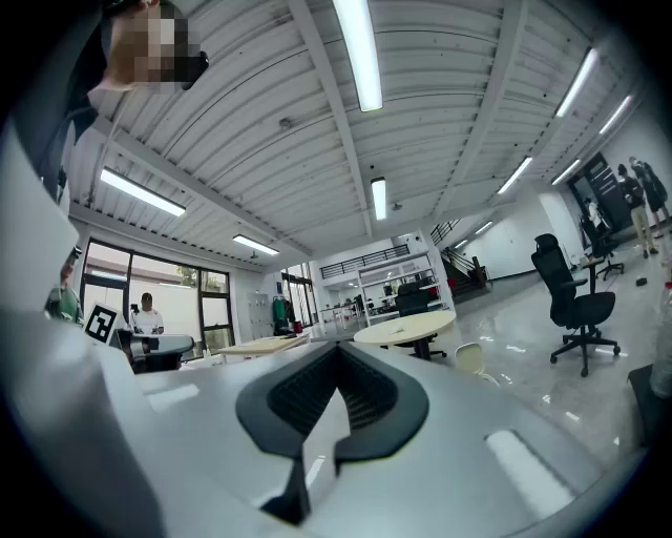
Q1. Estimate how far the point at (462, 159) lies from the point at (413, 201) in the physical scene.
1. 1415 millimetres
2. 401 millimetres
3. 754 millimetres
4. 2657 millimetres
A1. 1. 1415 millimetres

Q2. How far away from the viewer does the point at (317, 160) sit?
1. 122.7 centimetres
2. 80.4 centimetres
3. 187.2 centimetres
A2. 3. 187.2 centimetres

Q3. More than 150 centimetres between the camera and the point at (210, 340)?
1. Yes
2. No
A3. 1. Yes

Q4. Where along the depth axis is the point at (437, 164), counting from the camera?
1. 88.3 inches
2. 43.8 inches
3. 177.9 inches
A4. 1. 88.3 inches

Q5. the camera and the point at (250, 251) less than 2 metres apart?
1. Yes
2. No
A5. 2. No

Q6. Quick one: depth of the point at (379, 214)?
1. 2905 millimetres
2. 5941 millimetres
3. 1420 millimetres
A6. 1. 2905 millimetres

